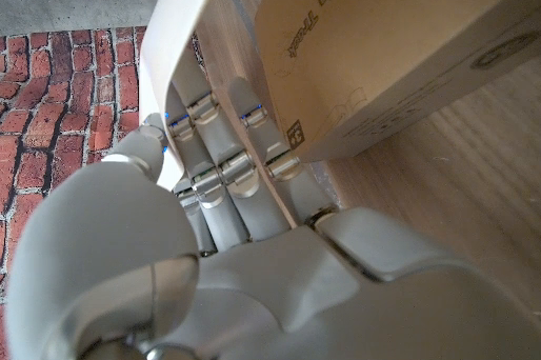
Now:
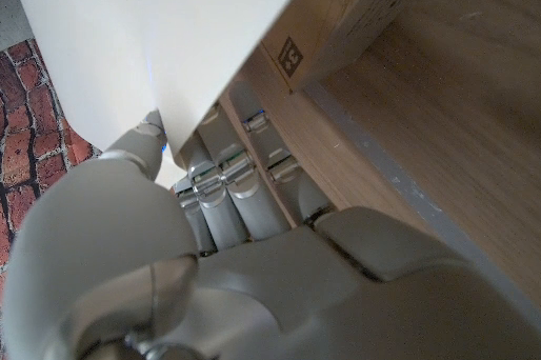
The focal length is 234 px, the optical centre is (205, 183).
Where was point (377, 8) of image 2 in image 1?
[369, 126]
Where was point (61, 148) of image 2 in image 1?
[85, 131]
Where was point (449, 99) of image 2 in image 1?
[417, 219]
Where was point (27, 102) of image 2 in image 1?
[71, 81]
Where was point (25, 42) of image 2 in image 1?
[88, 31]
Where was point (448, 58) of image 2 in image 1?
[421, 185]
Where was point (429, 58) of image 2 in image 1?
[408, 179]
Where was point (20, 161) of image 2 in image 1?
[46, 129]
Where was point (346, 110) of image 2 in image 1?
[338, 194]
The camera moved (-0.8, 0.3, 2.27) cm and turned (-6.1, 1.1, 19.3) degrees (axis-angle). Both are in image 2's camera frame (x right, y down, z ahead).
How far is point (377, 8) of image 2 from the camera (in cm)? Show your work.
In image 1: (369, 126)
Lens distortion: small, but non-square pixels can throw off triangulation
Depth ≈ 12.5 cm
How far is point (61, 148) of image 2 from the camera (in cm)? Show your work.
In image 1: (85, 131)
Lens distortion: small
With the camera's turn undone = (85, 131) rotated by (6.1, -1.1, -19.3) degrees = (62, 149)
Parallax in x = 62 − 61 = 1 px, too small to triangulate
Depth ≈ 55.1 cm
